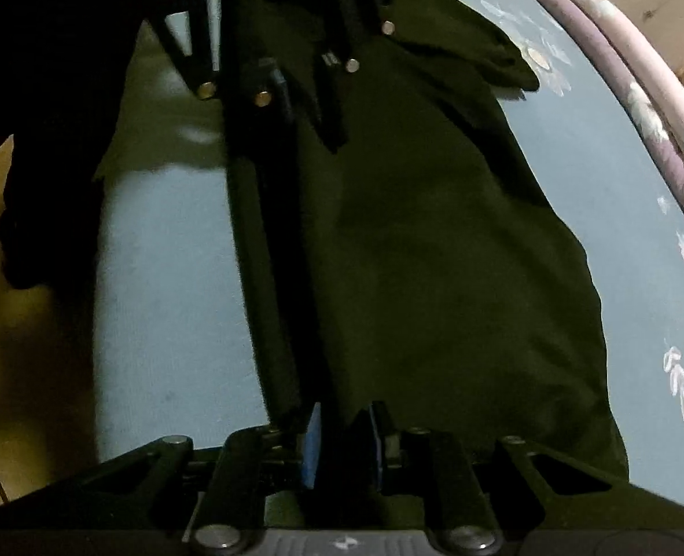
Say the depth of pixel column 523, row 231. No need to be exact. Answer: 28 cm
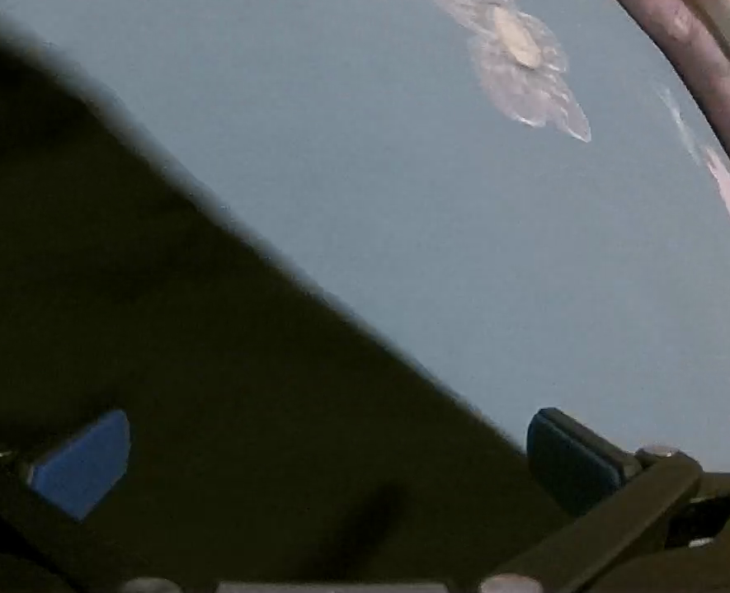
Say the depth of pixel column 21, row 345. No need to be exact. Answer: 13 cm
